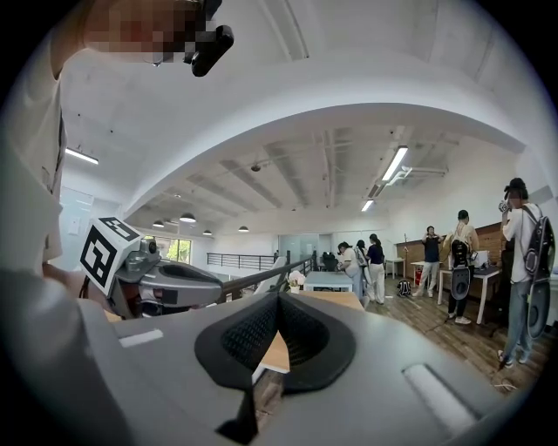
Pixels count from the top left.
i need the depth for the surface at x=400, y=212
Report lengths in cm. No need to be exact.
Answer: About 410 cm.
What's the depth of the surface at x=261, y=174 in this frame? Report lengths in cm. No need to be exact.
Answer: About 415 cm.
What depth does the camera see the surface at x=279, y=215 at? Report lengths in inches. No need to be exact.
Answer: About 251 in.
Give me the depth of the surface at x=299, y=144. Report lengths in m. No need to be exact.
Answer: About 2.78 m.
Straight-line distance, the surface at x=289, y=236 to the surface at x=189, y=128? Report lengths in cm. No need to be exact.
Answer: About 538 cm.
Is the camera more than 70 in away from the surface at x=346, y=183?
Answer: Yes.
